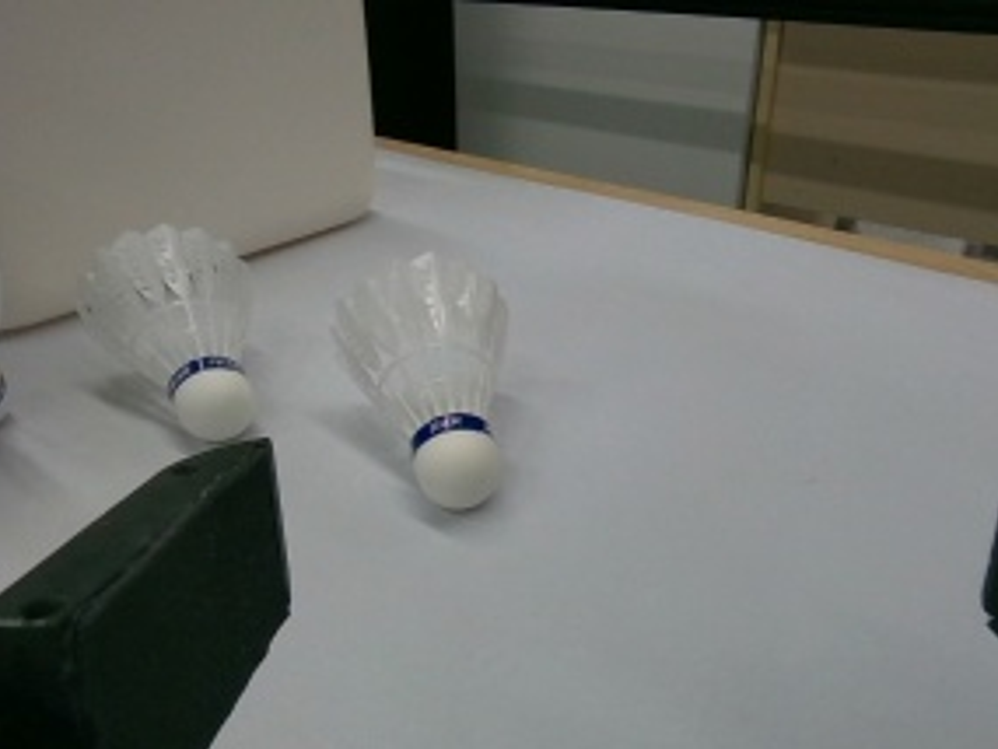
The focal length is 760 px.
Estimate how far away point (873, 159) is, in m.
1.38
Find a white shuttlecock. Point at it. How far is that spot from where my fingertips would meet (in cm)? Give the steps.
Where the fingertips would meet: at (625, 463), depth ~ 11.2 cm
White shuttlecock: at (166, 285), depth ~ 26.9 cm
Forward = object depth - fingertip depth = 26.9 - 11.2 = 15.7 cm
Right of the fingertips ~ -15.1 cm
Down from the fingertips ~ -5.4 cm
Distance = sqrt(forward**2 + right**2 + down**2) = sqrt(15.7**2 + (-15.1)**2 + (-5.4)**2) = 22.4 cm
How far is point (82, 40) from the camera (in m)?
0.31
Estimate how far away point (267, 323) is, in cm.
34.5
